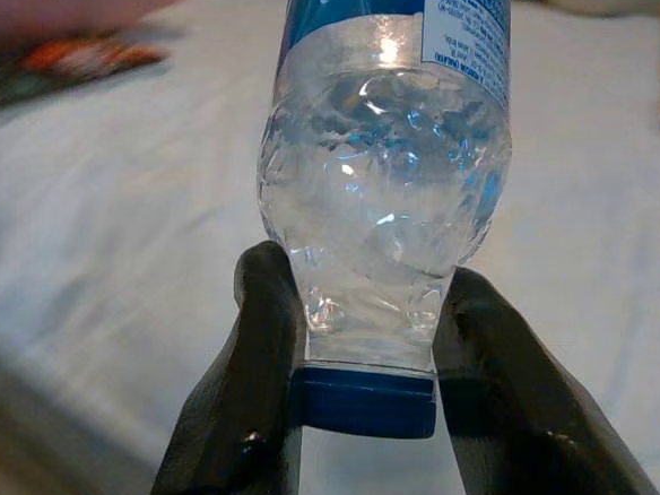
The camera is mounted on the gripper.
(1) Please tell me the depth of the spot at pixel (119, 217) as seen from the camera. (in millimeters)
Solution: About 314 millimeters
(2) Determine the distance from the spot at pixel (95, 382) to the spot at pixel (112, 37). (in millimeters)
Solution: About 447 millimeters
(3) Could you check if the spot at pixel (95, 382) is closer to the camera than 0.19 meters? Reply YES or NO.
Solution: NO
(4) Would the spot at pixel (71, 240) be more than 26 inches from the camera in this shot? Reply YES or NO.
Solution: NO
